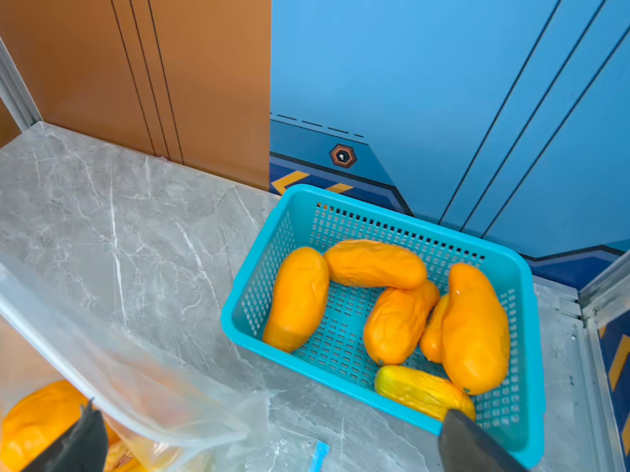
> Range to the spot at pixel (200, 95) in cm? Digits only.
59.4
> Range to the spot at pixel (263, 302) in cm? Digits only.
49.6
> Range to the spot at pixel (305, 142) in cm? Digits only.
60.2
